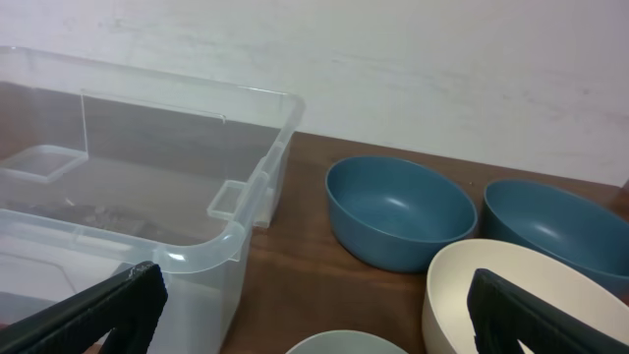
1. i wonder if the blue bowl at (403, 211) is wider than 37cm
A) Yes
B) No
B) No
